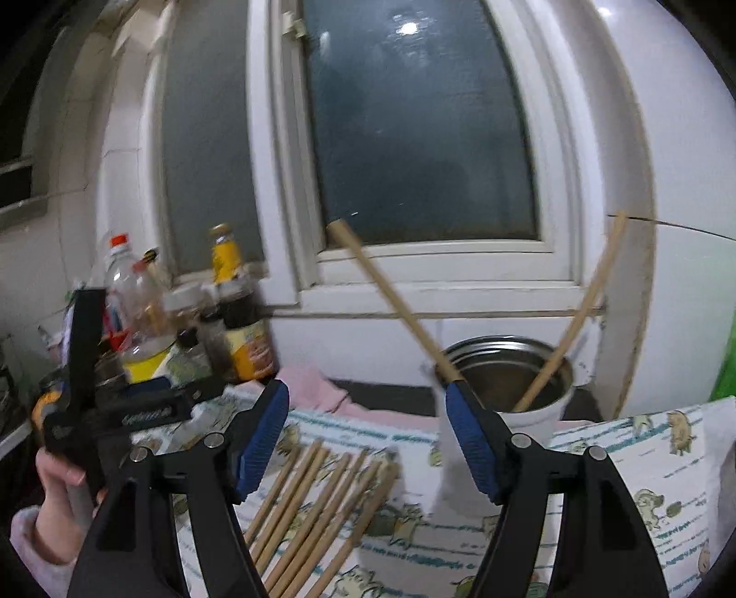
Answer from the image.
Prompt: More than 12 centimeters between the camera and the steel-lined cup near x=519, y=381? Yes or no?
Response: Yes

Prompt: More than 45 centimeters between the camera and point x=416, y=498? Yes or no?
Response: No

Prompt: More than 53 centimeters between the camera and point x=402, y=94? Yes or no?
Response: No

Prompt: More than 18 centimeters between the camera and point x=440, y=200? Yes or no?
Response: Yes

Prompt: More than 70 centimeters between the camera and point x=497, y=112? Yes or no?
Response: No

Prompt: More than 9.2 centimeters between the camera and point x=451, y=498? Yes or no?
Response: Yes

